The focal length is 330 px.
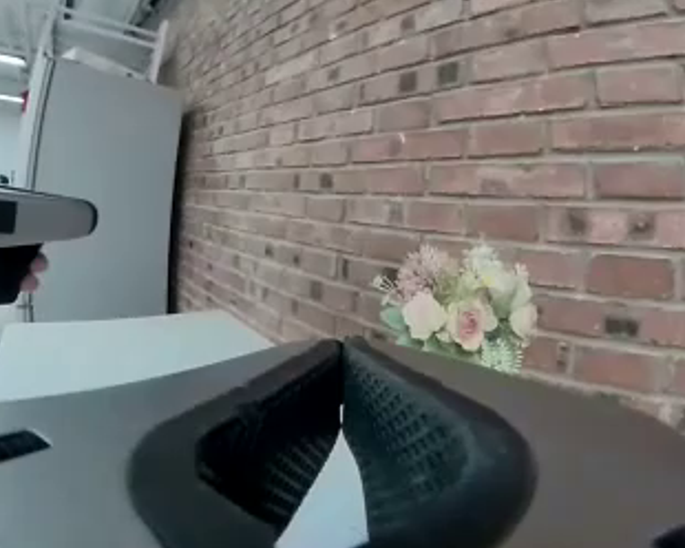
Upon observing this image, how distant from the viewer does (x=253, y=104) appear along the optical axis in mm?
898

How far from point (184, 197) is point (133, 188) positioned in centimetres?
22.9

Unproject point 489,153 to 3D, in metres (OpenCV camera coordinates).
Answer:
(0.223, -0.170, 0.454)

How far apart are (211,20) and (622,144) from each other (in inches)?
60.93

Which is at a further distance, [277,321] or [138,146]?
[138,146]

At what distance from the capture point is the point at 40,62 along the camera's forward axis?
2.427 feet

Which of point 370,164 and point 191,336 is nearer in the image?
point 370,164

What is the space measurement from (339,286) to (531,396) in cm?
62.8

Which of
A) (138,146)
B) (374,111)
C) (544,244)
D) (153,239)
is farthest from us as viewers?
(153,239)

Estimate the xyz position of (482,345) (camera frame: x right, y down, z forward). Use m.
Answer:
(0.135, 0.075, 0.327)

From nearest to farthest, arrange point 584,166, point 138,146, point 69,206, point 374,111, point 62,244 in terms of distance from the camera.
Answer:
point 69,206 < point 584,166 < point 374,111 < point 62,244 < point 138,146

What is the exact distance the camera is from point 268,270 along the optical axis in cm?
88.8

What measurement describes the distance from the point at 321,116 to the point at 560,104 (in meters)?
0.497

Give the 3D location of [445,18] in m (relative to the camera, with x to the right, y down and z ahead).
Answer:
(0.186, -0.432, 0.454)

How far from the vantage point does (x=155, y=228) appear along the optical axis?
1.203m

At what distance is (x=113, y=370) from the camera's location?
63.8 centimetres

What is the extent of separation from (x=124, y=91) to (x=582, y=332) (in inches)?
56.78

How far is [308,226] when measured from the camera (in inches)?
29.77

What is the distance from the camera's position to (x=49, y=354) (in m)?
0.620

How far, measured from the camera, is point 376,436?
0.334 feet

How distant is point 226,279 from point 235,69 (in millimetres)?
717

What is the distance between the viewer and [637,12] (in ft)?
0.869

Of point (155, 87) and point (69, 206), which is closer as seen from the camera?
point (69, 206)
